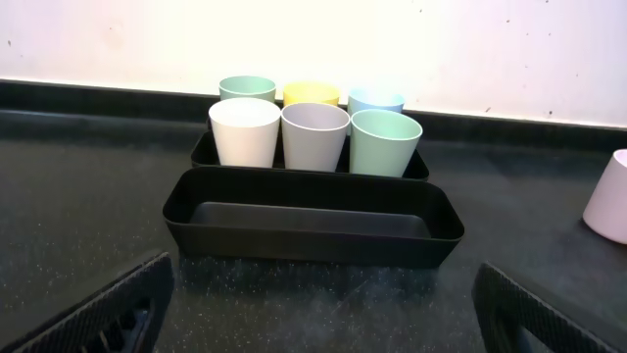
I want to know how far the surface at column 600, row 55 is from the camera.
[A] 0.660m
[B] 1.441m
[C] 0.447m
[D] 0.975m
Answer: C
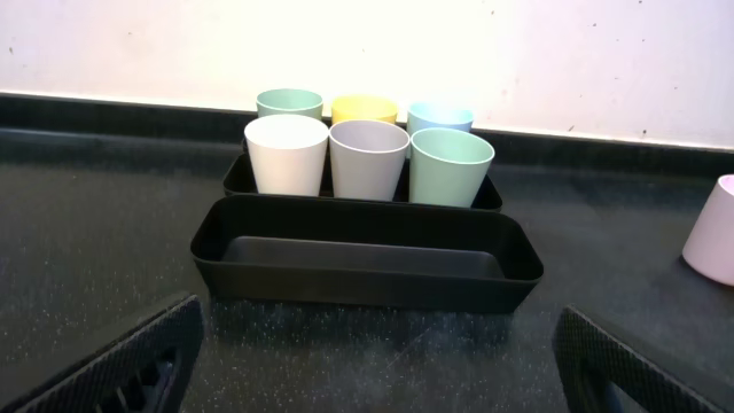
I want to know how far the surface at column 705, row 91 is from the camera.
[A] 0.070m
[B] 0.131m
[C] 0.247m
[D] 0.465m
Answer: D
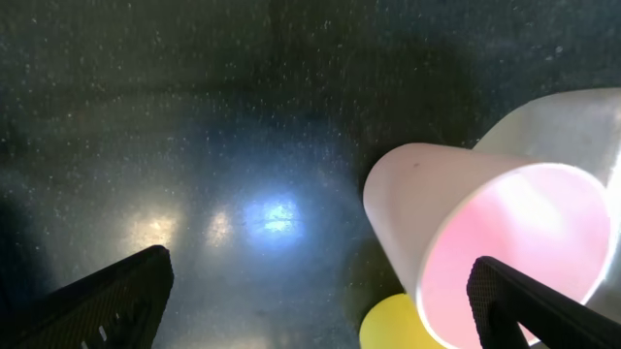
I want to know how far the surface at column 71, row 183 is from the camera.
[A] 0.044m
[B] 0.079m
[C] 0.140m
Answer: C
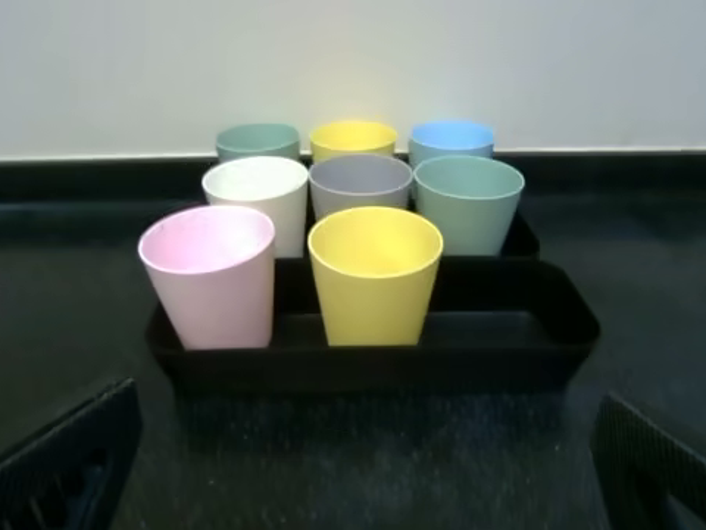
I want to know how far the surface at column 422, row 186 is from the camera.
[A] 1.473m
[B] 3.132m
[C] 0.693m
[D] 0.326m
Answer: D
